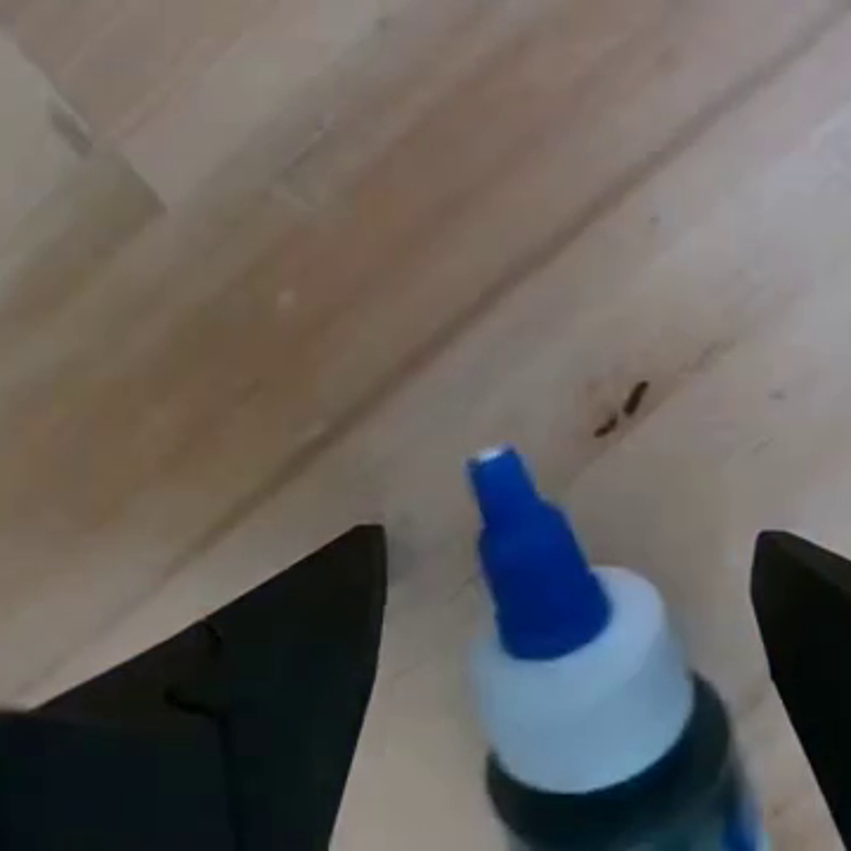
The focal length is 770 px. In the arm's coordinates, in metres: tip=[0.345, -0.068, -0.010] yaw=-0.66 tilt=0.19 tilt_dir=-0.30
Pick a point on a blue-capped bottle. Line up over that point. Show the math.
Blue-capped bottle: at (568, 639)
Going straight down, the gripper lands at: (573, 560)
Offset right in the image ≈ -0.004 m
Offset up in the image ≈ -0.004 m
Image right, in the arm's axes = (cos(yaw), sin(yaw)) = (cos(-0.66), sin(-0.66)) = (0.790, -0.613)
Image up, in the arm's axes = (-sin(yaw), cos(yaw)) = (0.613, 0.790)
Move = offset right × image right + offset up × image up = -0.004 × (0.790, -0.613) + (-0.004) × (0.613, 0.790) = (-0.006, -0.001) m
New position = tip + move = (0.345, -0.068) + (-0.006, -0.001) = (0.339, -0.069) m
Length of the move = √((-0.006)² + (-0.001)²) = 0.006 m
Lined up to begin with (within 0.02 m)? 0.006 < 0.02, so yes
